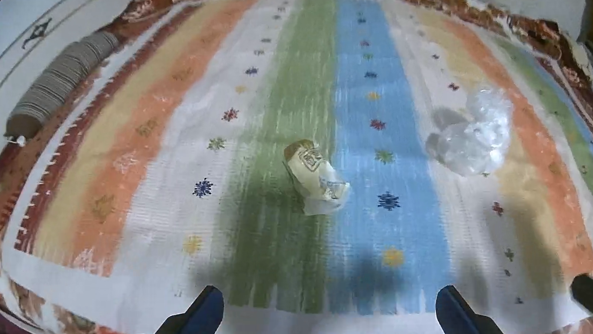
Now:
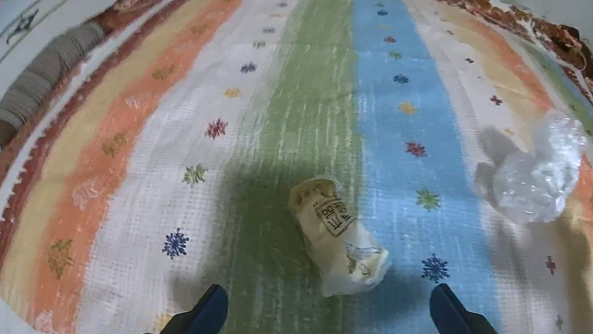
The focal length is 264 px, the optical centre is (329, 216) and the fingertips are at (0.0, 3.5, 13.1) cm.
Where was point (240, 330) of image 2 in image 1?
[248, 237]
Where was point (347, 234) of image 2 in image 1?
[321, 171]
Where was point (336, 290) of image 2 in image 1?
[314, 211]
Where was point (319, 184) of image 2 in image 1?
[303, 142]
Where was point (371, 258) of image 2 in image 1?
[338, 188]
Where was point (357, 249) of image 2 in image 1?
[328, 183]
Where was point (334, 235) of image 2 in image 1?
[311, 170]
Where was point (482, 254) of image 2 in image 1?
[429, 194]
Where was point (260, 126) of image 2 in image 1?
[263, 111]
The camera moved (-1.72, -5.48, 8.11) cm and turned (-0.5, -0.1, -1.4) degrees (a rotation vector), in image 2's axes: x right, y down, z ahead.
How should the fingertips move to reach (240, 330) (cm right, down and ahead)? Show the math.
In image 1: (248, 237)
Lens distortion: too large to triangulate
Estimated depth ≈ 14.9 cm
Right of the camera ≈ -5.6 cm
Down from the camera ≈ 7.2 cm
From the fingertips = (right, down, depth) − fingertips = (-5.6, 7.2, 14.9) − (0.0, 3.5, 13.1) = (-5.6, 3.7, 1.8) cm
Between the fingers? no
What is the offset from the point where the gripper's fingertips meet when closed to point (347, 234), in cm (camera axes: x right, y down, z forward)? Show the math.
In image 1: (321, 171)
Lens distortion: small
With the camera's turn undone = (321, 171) rotated by (0.5, 0.1, 1.4) degrees = (323, 168)
Parallax in y = 168 − 234 = -66 px
Pixels from centre = 168 − 216 = -48 px
Depth = (focal length × move down − pixels from centre × move ahead) / parallax = (264 × (-5.48) − (-48) × 8.11) / (-66) = (-1446.72 − (-389.28)) / (-66) = -1057.44 / (-66) = 16.0 cm
Right of the camera = (x − centre x) × depth / focal length = (347 − 329) × 16.0 / 264 = 1.1 cm
Down from the camera = (y − centre y) × depth / focal length = (234 − 216) × 16.0 / 264 = 1.1 cm
From the fingertips = (right, down, depth) − fingertips = (1.1, 1.1, 16.0) − (0.0, 3.5, 13.1) = (1.1, -2.4, 2.9) cm
Between the fingers? no
